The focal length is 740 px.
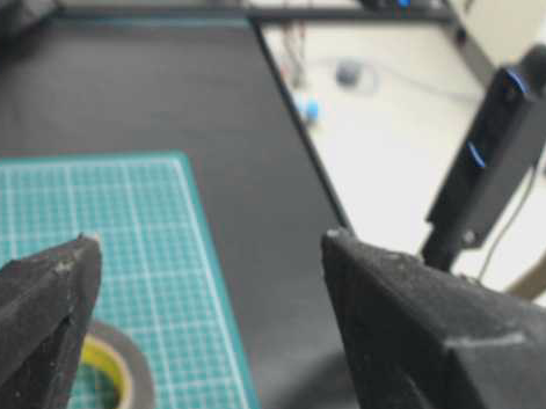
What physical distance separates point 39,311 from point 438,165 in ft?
5.841

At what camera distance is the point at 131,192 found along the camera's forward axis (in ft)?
2.070

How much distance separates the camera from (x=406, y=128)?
191.7cm

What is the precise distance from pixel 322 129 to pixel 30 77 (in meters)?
1.197

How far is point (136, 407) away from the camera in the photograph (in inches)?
18.44

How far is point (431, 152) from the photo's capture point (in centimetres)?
187.1

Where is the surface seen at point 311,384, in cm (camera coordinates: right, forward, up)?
(2.8, 54.0, -13.1)

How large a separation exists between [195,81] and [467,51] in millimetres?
1569

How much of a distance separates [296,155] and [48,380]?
58.4 centimetres

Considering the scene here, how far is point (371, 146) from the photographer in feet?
6.033

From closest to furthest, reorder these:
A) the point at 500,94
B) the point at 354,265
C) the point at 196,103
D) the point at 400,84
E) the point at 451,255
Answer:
the point at 354,265 < the point at 500,94 < the point at 451,255 < the point at 196,103 < the point at 400,84

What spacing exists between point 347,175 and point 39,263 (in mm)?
1631

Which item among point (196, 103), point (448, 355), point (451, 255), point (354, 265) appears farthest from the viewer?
point (196, 103)

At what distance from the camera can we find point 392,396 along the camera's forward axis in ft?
0.427

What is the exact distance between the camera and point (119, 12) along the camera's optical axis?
78.5cm

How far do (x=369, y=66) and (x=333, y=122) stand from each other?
287 mm

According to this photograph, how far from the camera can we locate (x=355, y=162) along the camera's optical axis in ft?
5.870

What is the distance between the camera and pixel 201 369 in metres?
0.528

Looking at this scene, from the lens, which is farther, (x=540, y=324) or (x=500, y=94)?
(x=500, y=94)

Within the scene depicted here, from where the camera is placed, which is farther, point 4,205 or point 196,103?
point 196,103

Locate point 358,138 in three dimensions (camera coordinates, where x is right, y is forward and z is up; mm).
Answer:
(212, 1851, 164)

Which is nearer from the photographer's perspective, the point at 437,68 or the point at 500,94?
the point at 500,94

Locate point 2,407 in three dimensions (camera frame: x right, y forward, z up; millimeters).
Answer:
(-48, 128, -36)
